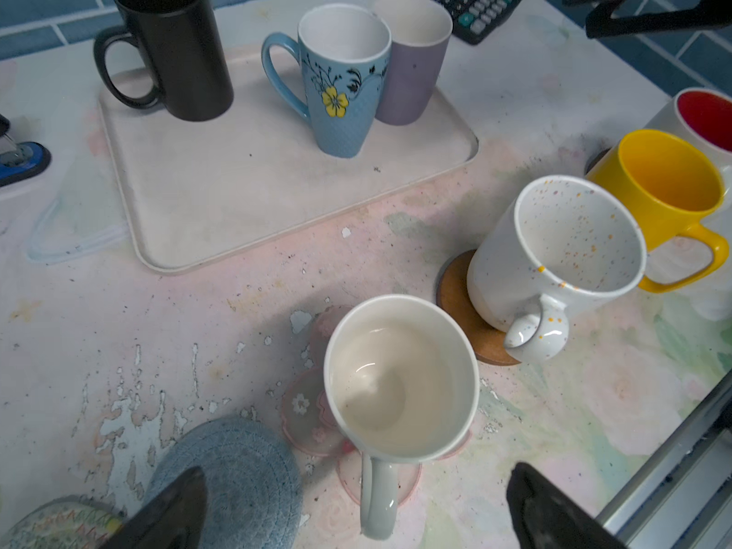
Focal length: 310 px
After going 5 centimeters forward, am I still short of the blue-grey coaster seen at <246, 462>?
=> yes
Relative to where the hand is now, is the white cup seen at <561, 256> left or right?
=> right
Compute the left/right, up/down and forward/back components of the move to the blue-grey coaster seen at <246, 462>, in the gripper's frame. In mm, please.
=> 78 millimeters to the left, 114 millimeters down, 91 millimeters forward
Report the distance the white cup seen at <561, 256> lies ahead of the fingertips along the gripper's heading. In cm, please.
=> 18 centimeters
